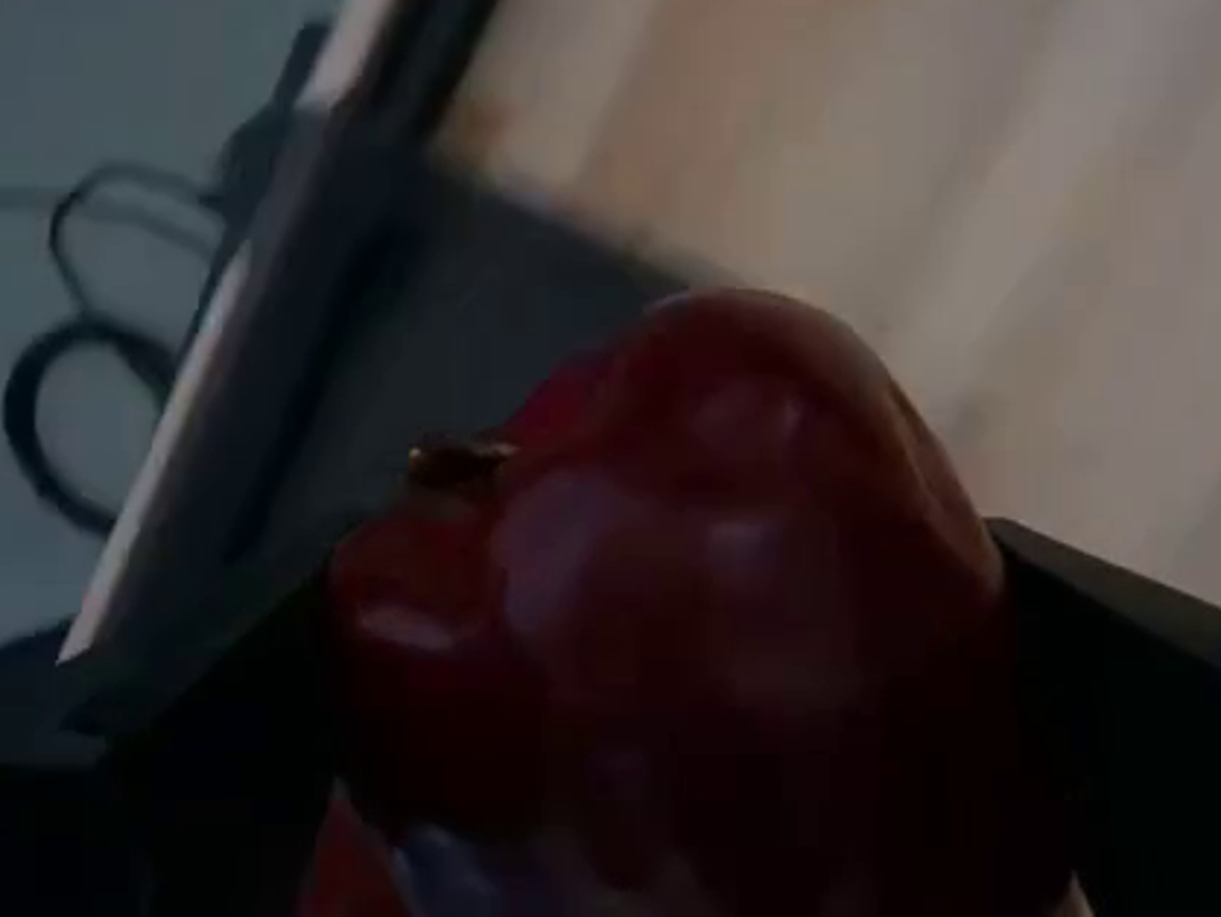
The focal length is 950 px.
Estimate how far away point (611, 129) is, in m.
0.249
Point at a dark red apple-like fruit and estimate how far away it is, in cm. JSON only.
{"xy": [670, 591], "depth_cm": 8.0}
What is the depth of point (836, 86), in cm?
23.6
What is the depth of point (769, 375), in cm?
8.8
